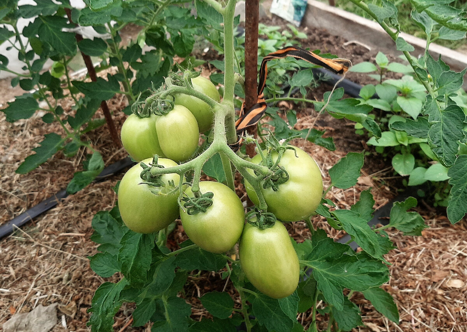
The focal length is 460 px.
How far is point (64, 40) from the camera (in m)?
0.630
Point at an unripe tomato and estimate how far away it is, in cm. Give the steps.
Position in the image: (294, 188)
Edge pixels: (276, 216), (309, 155)
Span in pixels = sqrt((309 - 276)^2 + (216 - 155)^2) = 69 px
Actual span ≈ 6.1 cm
Distance = focal length * actual span / span in pixels = 460 * 6.1 / 69 = 40.7 cm
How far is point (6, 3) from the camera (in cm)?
60.7
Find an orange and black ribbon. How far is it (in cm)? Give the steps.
Position in the image: (260, 101)
Edge pixels: (229, 145), (318, 55)
Span in pixels = sqrt((318 - 229)^2 + (145 - 55)^2) = 127 px
Actual span ≈ 13.1 cm
Distance = focal length * actual span / span in pixels = 460 * 13.1 / 127 = 47.4 cm
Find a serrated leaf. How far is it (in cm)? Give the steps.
Position in the image: (136, 256)
Edge pixels: (134, 284), (137, 233)
Span in pixels = sqrt((137 - 134)^2 + (284 - 233)^2) = 51 px
Actual span ≈ 4.8 cm
Distance = focal length * actual span / span in pixels = 460 * 4.8 / 51 = 43.3 cm
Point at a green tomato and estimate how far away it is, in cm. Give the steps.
Position in the image: (269, 259)
Edge pixels: (250, 224), (286, 296)
Span in pixels = sqrt((286 - 250)^2 + (296 - 224)^2) = 80 px
Actual span ≈ 6.9 cm
Distance = focal length * actual span / span in pixels = 460 * 6.9 / 80 = 39.7 cm
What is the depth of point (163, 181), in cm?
39.4
